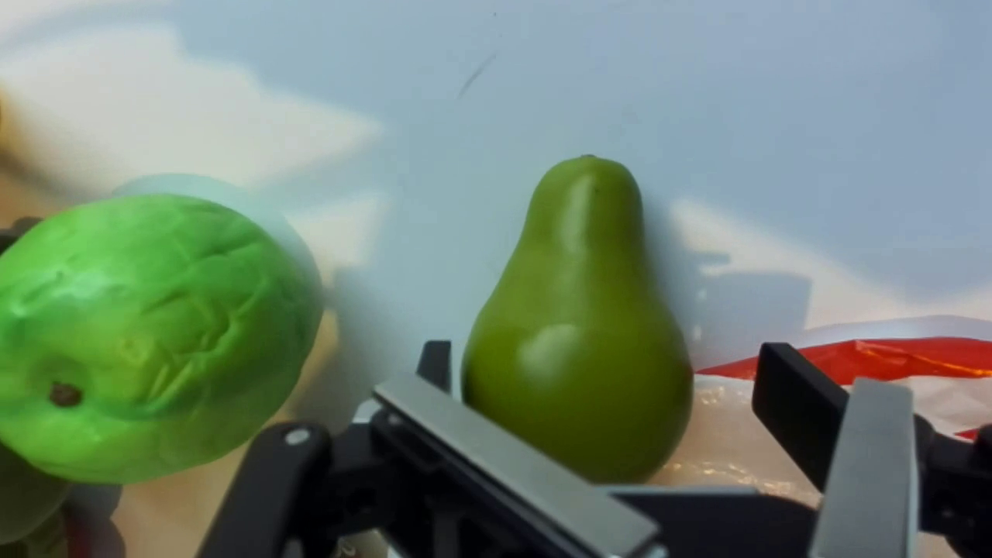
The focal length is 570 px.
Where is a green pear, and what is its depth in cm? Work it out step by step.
Pixel: (577, 333)
Edge pixels: (501, 275), (690, 361)
Size in the image = sqrt((690 - 501)**2 + (361 - 275)**2) = 208 px
True size ~ 5.5 cm
Depth = focal length * true size / size in the image = 570 * 5.5 / 208 = 15.1 cm
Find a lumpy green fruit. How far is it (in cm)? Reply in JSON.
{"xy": [156, 325], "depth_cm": 13.1}
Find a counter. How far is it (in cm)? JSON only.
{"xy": [697, 92], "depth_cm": 17.2}
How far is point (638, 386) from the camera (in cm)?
13.8
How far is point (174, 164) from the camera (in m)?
0.18
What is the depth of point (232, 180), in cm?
18.4
